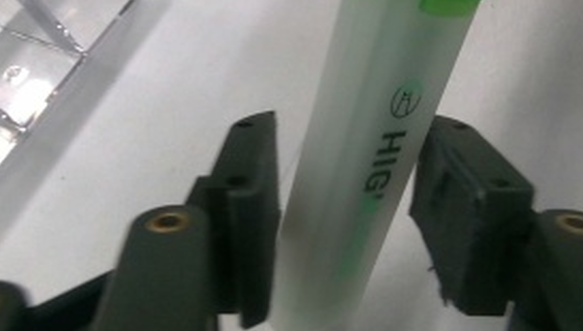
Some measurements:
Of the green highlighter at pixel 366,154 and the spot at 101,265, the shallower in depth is the green highlighter at pixel 366,154.
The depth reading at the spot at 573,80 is 15.1 cm.
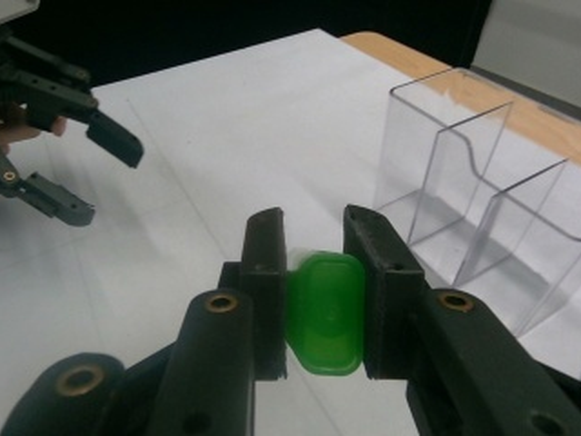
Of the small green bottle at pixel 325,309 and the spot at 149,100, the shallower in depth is the small green bottle at pixel 325,309.
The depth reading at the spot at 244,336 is 6.2 cm.
